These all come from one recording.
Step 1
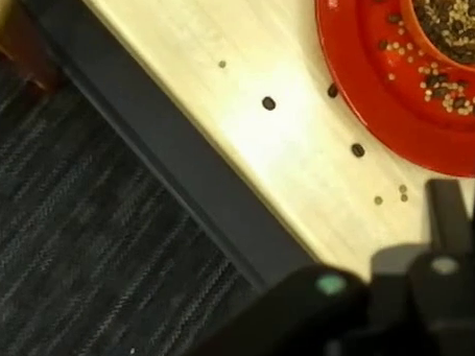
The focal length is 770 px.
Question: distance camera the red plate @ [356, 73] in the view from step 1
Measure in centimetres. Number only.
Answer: 55.6

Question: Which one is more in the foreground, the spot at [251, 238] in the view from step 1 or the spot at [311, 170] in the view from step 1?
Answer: spot at [311, 170] in the view from step 1

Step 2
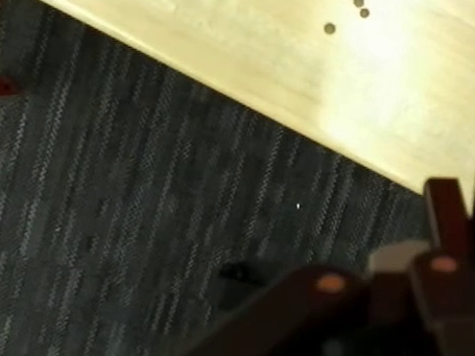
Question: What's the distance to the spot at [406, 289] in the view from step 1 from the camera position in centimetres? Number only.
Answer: 12.5

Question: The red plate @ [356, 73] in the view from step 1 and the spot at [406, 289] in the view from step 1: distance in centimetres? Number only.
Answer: 44.6

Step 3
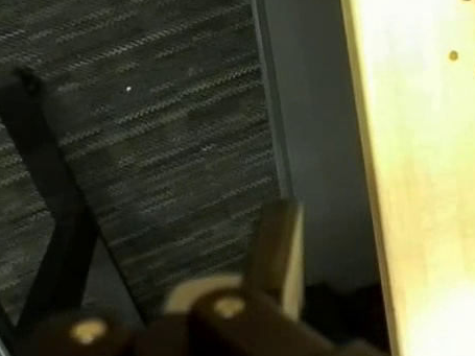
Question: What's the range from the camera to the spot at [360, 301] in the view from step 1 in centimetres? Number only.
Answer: 11.5

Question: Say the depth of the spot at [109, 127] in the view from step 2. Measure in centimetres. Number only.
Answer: 149.7

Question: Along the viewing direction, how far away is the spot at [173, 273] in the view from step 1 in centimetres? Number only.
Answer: 158.0

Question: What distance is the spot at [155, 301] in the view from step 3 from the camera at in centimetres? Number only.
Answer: 164.0

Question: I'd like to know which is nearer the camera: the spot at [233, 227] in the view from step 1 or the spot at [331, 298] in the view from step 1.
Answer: spot at [331, 298] in the view from step 1

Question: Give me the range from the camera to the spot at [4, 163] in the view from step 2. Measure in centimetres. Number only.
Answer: 152.5

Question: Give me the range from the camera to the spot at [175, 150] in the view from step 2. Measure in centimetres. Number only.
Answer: 149.7

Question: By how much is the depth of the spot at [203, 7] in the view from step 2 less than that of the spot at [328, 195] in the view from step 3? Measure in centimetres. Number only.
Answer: 115.0

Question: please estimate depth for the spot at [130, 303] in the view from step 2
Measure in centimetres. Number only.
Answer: 156.2

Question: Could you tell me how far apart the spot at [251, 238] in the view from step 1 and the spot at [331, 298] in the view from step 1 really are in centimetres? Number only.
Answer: 149.9

